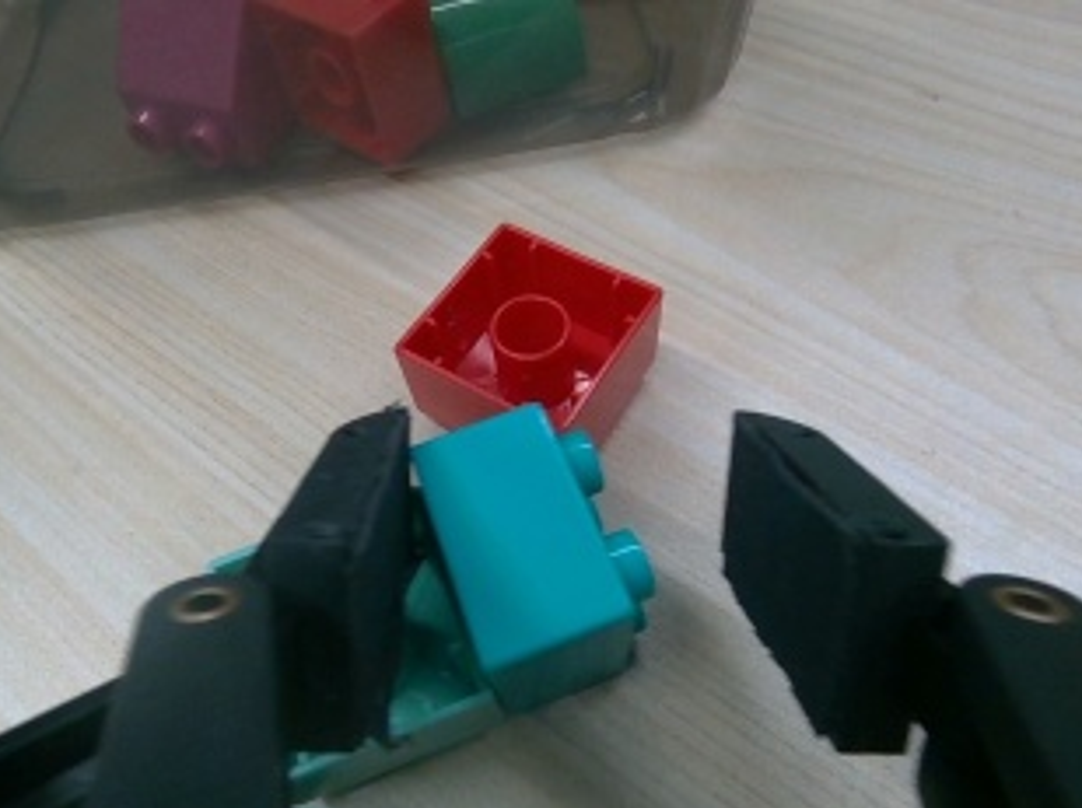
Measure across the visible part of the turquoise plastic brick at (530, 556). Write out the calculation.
True size ≈ 1.7 cm
Edges: (454, 584), (599, 531)
Size in the image = √((599 - 454)² + (584 - 531)²) = 154 px
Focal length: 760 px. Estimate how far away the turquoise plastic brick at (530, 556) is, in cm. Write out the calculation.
Distance from the camera = focal length × true size / size in the image = 760 × 1.7 / 154 = 8.4 cm
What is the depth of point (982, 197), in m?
0.156
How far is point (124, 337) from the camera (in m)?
0.159
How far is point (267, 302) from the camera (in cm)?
16.0
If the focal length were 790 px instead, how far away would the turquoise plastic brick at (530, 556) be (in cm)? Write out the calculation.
Distance from the camera = focal length × true size / size in the image = 790 × 1.7 / 154 = 8.7 cm
